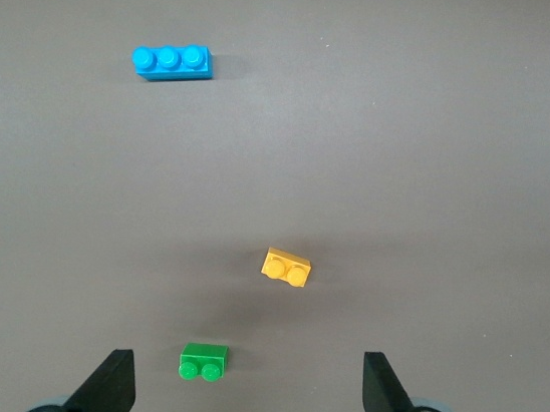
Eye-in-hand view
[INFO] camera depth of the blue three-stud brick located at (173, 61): 487 millimeters
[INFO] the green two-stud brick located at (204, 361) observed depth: 542 millimeters
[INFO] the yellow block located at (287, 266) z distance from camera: 525 millimeters
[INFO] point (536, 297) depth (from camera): 571 millimeters
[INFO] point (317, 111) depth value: 543 millimeters
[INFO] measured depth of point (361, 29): 532 millimeters
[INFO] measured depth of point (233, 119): 545 millimeters
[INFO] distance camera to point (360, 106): 542 millimeters
